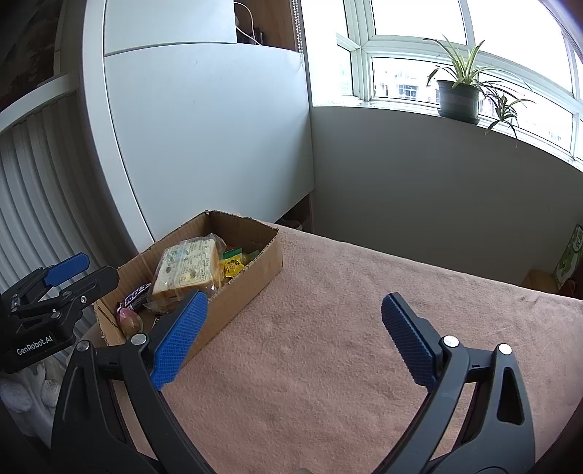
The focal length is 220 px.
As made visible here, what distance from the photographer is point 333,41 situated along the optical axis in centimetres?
69.8

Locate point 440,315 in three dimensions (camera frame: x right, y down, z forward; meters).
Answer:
(0.186, 0.107, 0.222)

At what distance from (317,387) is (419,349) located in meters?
0.160

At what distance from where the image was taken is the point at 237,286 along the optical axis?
24.1cm

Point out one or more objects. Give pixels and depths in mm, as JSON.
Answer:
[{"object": "white cabinet", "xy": [204, 127], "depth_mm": 393}, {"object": "pink cloth", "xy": [346, 328], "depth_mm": 235}]

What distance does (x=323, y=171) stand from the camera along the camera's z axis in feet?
2.651

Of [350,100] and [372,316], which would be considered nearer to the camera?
[372,316]

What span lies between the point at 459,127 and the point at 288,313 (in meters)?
0.667

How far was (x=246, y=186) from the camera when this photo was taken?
546 millimetres

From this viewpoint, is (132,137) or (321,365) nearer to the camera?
(321,365)

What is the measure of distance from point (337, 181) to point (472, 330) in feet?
2.231

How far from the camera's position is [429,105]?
3.349 feet

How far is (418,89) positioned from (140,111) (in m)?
1.425

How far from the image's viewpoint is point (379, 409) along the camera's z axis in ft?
0.487

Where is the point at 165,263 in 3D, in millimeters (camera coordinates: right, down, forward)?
(-167, 44, 259)

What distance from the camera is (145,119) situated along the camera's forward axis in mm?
281

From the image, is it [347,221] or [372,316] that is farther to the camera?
[347,221]

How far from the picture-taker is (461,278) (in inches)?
10.22
